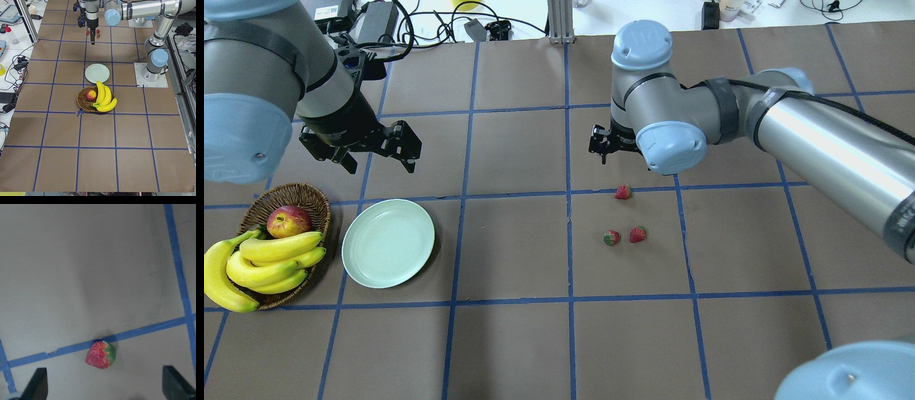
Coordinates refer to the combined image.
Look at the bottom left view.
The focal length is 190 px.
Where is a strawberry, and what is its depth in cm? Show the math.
Location: (101, 354)
Opposite edges: (89, 349), (114, 360)
Apparent size = √((114 − 89)² + (360 − 349)²) = 27 px
True size ≈ 3.2 cm
Depth = focal length × true size / apparent size = 190 × 3.2 / 27 = 22.5 cm
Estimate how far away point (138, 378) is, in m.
0.25
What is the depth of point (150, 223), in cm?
22.8
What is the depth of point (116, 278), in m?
0.23
